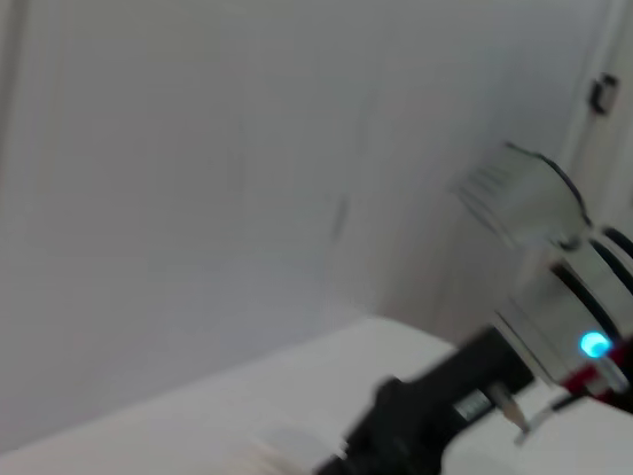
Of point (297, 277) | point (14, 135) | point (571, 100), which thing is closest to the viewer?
point (14, 135)

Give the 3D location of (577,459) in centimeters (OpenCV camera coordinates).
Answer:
(22.1, 18.9, 59.9)

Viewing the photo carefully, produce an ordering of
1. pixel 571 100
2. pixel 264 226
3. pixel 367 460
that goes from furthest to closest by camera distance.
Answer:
pixel 571 100 > pixel 264 226 > pixel 367 460

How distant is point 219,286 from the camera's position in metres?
0.56

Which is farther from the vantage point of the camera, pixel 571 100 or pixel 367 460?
pixel 571 100

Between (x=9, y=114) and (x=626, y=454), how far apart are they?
1.873 ft

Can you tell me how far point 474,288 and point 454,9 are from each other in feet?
1.68

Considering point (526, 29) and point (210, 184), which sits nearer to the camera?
point (210, 184)

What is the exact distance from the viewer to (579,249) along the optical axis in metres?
0.39

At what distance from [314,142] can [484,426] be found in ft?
0.96

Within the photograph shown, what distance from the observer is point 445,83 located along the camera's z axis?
784mm

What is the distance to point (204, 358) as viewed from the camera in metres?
0.58

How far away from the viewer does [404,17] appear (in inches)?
26.16

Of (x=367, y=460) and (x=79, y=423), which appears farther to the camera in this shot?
(x=79, y=423)

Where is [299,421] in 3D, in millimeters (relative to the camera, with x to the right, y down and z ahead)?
(-13, 146, 552)

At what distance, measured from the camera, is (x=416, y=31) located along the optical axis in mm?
692

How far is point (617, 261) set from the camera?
1.276ft

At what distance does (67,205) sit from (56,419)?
151 mm

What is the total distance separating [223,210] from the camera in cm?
53.5

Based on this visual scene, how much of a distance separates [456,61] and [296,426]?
456 millimetres

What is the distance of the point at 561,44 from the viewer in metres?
1.06

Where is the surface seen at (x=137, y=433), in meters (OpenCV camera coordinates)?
(-0.125, 0.136, 0.484)

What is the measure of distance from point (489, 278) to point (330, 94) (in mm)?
651
